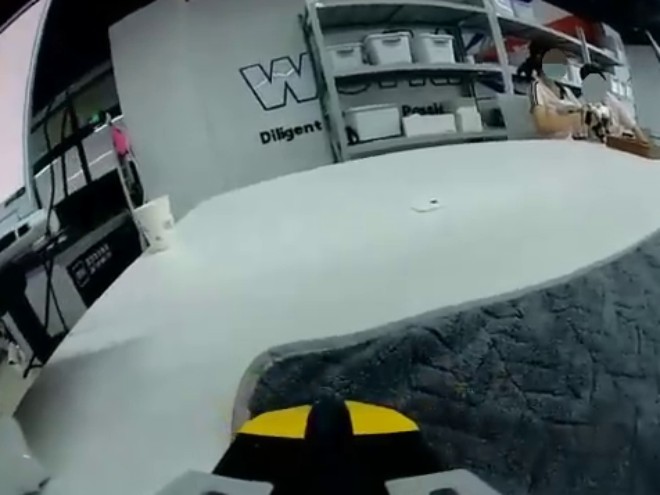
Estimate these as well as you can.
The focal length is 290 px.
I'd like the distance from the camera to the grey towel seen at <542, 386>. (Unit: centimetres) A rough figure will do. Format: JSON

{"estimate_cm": 9}

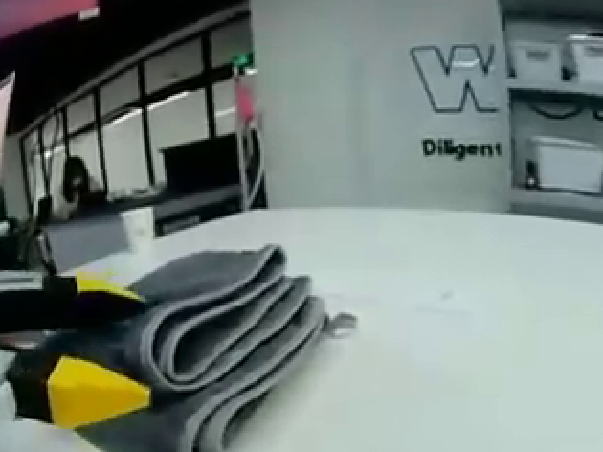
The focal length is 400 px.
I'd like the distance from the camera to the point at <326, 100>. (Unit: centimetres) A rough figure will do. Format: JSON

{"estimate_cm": 276}

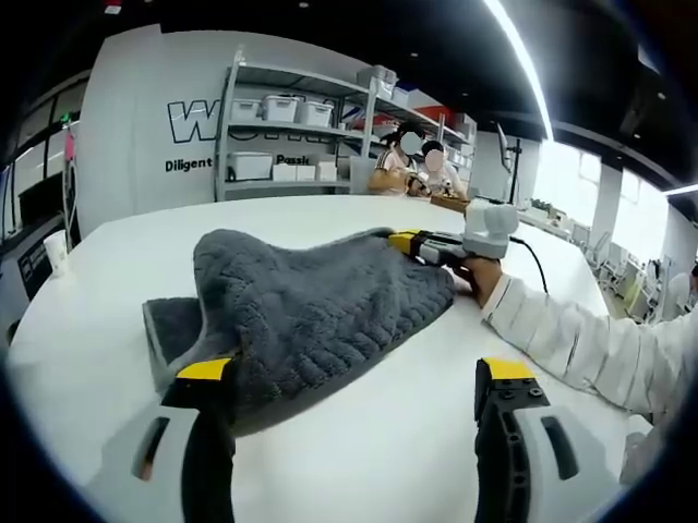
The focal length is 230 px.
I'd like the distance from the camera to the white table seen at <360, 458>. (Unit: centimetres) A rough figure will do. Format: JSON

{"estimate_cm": 11}

